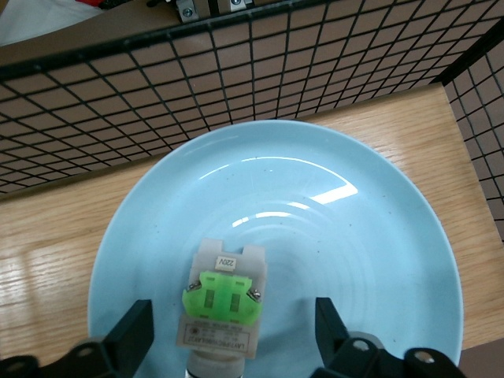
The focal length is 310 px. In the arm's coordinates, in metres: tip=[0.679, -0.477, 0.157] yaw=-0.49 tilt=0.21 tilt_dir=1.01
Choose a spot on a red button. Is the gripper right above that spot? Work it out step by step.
Red button: pixel (222, 304)
Where the gripper would land: (235, 307)
Offset right in the picture ≈ -0.004 m
Offset up in the picture ≈ 0.007 m
Picture right, in the arm's axes = (cos(yaw), sin(yaw)) = (cos(-0.49), sin(-0.49)) = (0.882, -0.471)
Picture up, in the arm's axes = (-sin(yaw), cos(yaw)) = (0.471, 0.882)
Move = offset right × picture right + offset up × picture up = -0.004 × (0.882, -0.471) + 0.007 × (0.471, 0.882) = (0.000, 0.008) m
New position = tip + move = (0.679, -0.477) + (0.000, 0.008) = (0.679, -0.469) m
Length of the move = √(0.000² + 0.008²) = 0.008 m
Lined up (within 0.02 m)? 0.008 < 0.02, so yes
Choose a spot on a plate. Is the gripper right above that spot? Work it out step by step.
Plate: pixel (354, 236)
Where the gripper would land: (235, 307)
Offset right in the picture ≈ 0.068 m
Offset up in the picture ≈ 0.036 m
Picture right, in the arm's axes = (cos(yaw), sin(yaw)) = (cos(-0.49), sin(-0.49)) = (0.882, -0.471)
Picture up, in the arm's axes = (-sin(yaw), cos(yaw)) = (0.471, 0.882)
Move = offset right × picture right + offset up × picture up = 0.068 × (0.882, -0.471) + 0.036 × (0.471, 0.882) = (0.077, 0.000) m
New position = tip + move = (0.679, -0.477) + (0.077, 0.000) = (0.756, -0.477) m
Length of the move = √(0.077² + 0.000²) = 0.077 m
Lined up (within 0.02 m)? 0.077 ≥ 0.02, so no
